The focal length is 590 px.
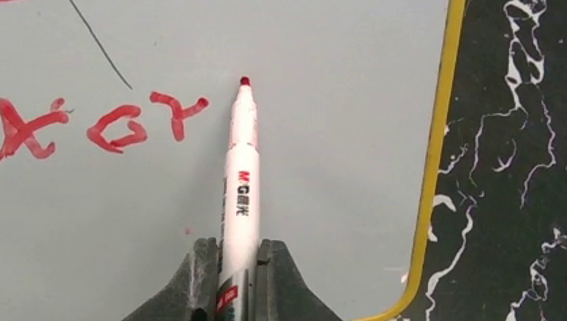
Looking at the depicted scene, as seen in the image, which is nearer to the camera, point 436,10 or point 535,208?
point 436,10

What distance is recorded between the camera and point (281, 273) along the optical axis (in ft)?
0.376

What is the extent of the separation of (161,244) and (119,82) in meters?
0.063

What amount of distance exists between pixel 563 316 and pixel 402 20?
0.192 meters

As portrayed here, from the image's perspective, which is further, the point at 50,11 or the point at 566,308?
the point at 566,308

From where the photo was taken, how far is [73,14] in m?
0.166

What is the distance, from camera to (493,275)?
0.997 ft

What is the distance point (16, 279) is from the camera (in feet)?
0.649

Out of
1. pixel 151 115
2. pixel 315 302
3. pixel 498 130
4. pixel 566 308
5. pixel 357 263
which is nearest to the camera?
pixel 315 302

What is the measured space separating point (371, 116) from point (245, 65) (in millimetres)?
53

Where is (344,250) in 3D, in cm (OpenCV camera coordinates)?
(2.5, 3.7, 23.8)

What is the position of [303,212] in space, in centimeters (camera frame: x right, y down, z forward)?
(0.7, 2.0, 22.3)

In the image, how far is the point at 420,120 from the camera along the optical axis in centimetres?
22.1

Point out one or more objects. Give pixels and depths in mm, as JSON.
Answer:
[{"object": "red marker", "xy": [239, 173], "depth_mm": 154}]

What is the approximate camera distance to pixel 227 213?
0.478 feet

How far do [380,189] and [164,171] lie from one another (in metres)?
0.085

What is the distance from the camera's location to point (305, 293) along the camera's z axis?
0.104 m

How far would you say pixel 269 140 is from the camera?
0.671ft
